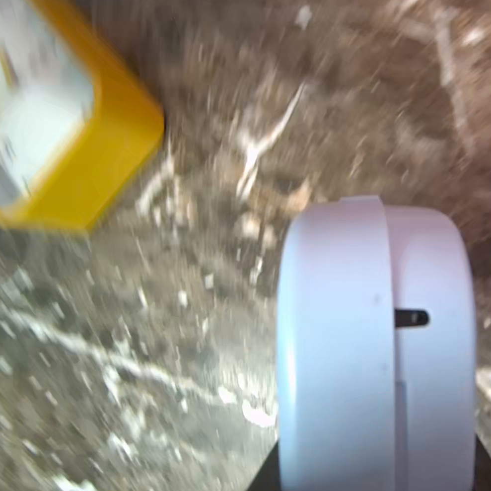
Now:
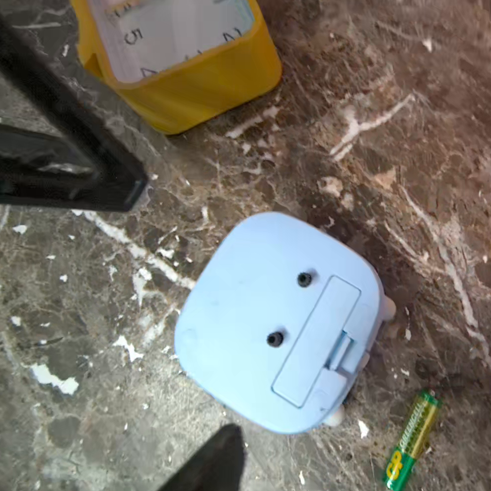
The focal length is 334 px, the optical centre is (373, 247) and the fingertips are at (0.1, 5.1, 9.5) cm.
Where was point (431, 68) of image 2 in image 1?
[316, 42]
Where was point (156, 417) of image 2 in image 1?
out of view
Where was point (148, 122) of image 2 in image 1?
[62, 227]
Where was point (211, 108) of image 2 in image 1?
[110, 185]
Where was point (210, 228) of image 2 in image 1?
[151, 308]
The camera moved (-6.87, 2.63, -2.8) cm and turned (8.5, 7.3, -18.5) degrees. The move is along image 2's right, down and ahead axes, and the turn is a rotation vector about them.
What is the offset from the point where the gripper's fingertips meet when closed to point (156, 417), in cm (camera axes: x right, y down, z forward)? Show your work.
Same point in image 1: out of view, so can't triangulate
Depth by eye: about 18.9 cm
Right of the camera: about -12.3 cm
Down from the camera: about 9.0 cm
Offset = (right, down, depth) - fingertips = (-12.3, 9.0, 18.9) - (0.1, 5.1, 9.5) = (-12.4, 3.9, 9.4) cm
If I closed now, would that point be between the fingertips? no
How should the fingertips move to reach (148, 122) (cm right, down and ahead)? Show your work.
Same point in image 1: (62, 227)
Lens distortion: small
With the camera's turn undone = (62, 227) rotated by (-8.5, -7.3, 18.5) degrees = (-1, 160)
Parallax in x = -1 - 148 = -149 px
Pixels from centre = -1 - 373 = -374 px
Depth = (focal length * move right - pixels from centre * move ahead) / parallax = (334 * (-6.87) - (-374) * (-2.8)) / (-149) = (-2294.58 - 1047.2) / (-149) = -3341.78 / (-149) = 22.4 cm
Right of the camera: about -15.1 cm
Down from the camera: about -7.9 cm
Offset = (right, down, depth) - fingertips = (-15.1, -7.9, 22.4) - (0.1, 5.1, 9.5) = (-15.2, -13.0, 12.9) cm
If I closed now, would that point be between the fingertips? no
